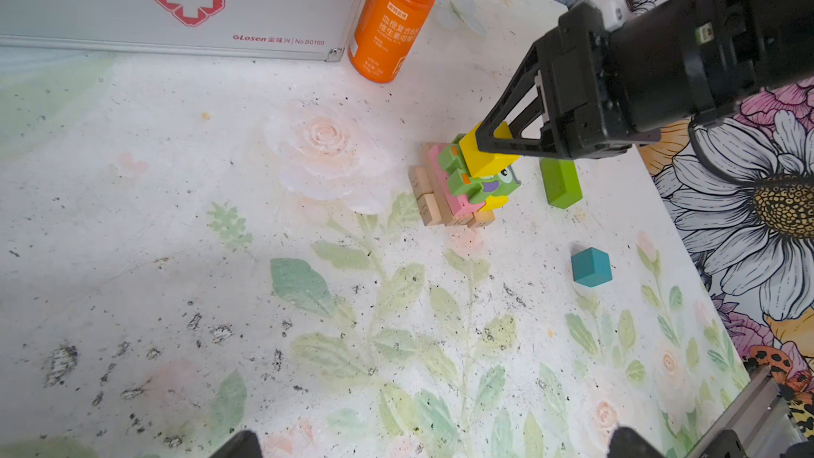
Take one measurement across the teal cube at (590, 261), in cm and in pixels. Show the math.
Physical span ≈ 4.1 cm
Edges: (588, 248), (594, 286)
Span in the image = √((594 - 588)² + (286 - 248)²) = 38 px
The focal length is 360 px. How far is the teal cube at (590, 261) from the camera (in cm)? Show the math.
Distance from the camera = focal length · physical span / span in the image = 360 · 4.1 / 38 = 38.8 cm
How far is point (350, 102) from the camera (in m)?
0.34
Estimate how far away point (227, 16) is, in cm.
26.0
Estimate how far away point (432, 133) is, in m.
0.38
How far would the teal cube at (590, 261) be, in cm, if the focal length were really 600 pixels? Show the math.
Distance from the camera = focal length · physical span / span in the image = 600 · 4.1 / 38 = 64.7 cm
